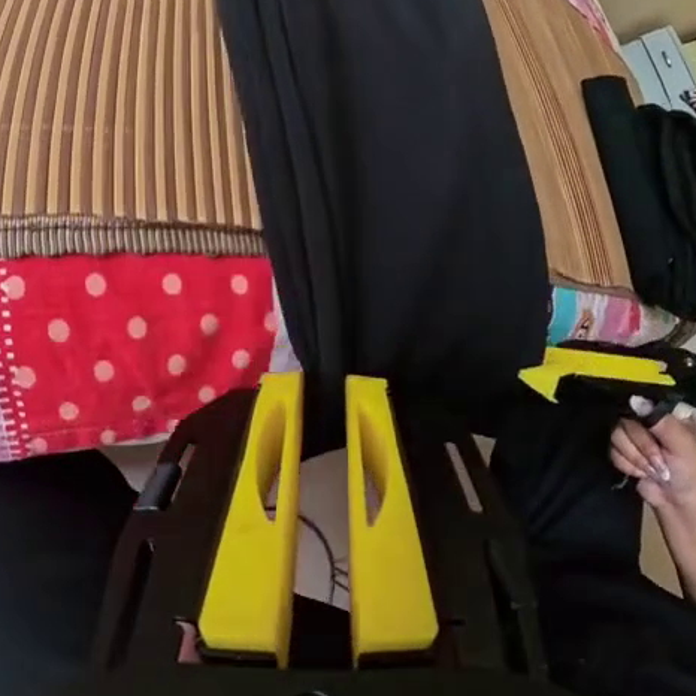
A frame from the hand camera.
### depth of the point at x=232, y=625
1: 0.091 m 2: 0.057 m
2

### depth of the point at x=575, y=560
1: 0.886 m 2: 0.481 m
2

### depth of the point at x=559, y=254
1: 2.263 m 2: 0.470 m 3: 1.031 m 4: 0.214 m
2

### depth of the point at x=127, y=312
1: 0.179 m 2: 0.060 m 3: 0.104 m
1

### depth of the point at x=610, y=578
1: 0.276 m 2: 0.405 m
2

### depth of the point at x=112, y=130
1: 0.329 m 2: 0.175 m
2

### How much distance separates the camera from the point at x=581, y=604?
1: 0.712 m 2: 0.376 m
2

### I'm wondering how far the point at x=610, y=578 is from the point at x=232, y=625.
1: 1.069 m 2: 0.536 m
2

